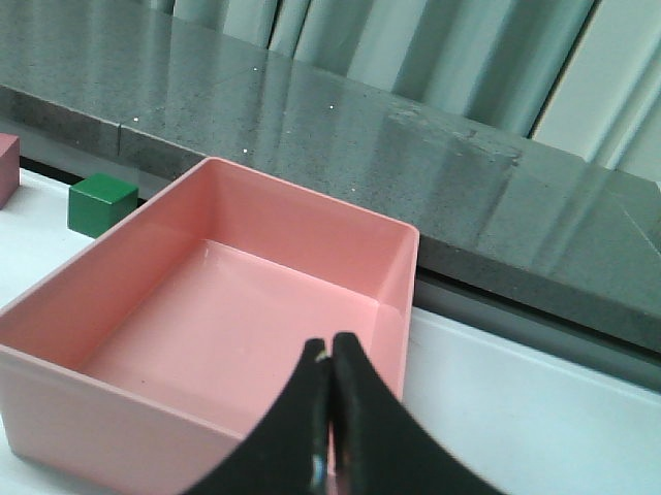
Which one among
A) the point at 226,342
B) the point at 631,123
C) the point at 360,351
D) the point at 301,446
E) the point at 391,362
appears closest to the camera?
the point at 301,446

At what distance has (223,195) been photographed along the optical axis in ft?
1.785

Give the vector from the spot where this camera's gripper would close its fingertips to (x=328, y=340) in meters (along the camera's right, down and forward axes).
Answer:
(-0.006, 0.068, 0.367)

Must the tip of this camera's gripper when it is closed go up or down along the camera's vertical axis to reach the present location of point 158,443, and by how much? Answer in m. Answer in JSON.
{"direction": "down", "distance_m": 0.083}

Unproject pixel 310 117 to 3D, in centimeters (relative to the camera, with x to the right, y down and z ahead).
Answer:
(-3.8, -18.8, 79.1)

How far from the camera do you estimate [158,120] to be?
60.7 centimetres

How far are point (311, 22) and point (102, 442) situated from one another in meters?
0.971

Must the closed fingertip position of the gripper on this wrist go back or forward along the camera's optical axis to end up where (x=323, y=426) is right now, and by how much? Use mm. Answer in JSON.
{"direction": "back", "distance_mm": 37}

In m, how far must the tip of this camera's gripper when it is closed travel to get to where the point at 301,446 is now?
0.046

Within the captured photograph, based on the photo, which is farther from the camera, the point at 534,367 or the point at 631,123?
the point at 631,123

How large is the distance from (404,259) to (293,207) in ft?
0.422

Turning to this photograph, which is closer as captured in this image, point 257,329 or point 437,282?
point 257,329

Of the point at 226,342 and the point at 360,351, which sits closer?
the point at 360,351

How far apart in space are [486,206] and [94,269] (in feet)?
1.568

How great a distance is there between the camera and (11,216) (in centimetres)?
53.0

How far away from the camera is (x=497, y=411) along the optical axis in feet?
1.562

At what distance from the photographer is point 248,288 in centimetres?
52.1

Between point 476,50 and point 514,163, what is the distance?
30.2 cm

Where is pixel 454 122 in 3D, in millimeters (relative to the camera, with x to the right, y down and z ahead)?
(240, -229, 1010)

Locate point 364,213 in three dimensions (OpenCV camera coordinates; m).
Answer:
(0.030, -0.024, 0.522)

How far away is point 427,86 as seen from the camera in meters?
1.089

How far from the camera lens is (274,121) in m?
0.724

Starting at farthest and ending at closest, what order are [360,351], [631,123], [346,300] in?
[631,123] → [346,300] → [360,351]

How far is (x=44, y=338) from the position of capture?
0.334 m

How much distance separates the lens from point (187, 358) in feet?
1.377

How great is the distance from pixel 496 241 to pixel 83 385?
444 mm

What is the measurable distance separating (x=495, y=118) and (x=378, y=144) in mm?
423
